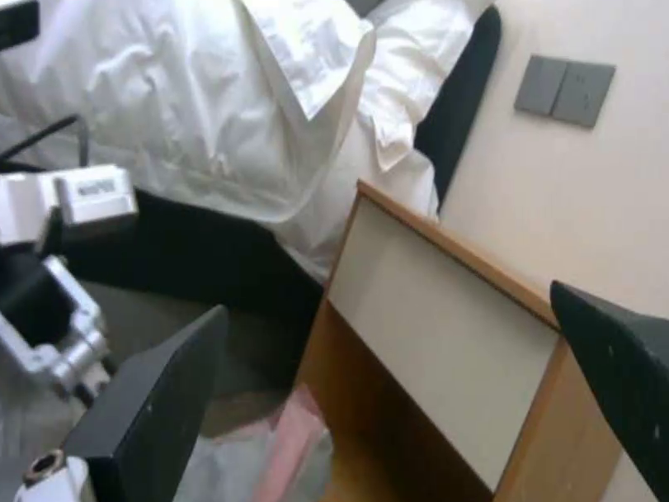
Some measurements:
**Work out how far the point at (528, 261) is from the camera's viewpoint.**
The camera is 78 centimeters from the point at (528, 261).

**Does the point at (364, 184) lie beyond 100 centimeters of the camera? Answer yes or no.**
no

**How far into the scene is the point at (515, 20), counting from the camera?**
89 centimeters, roughly.

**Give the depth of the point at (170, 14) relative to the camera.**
52 centimeters or so.

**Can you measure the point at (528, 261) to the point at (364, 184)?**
Just about 38 centimeters.

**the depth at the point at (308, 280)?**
About 82 centimeters.

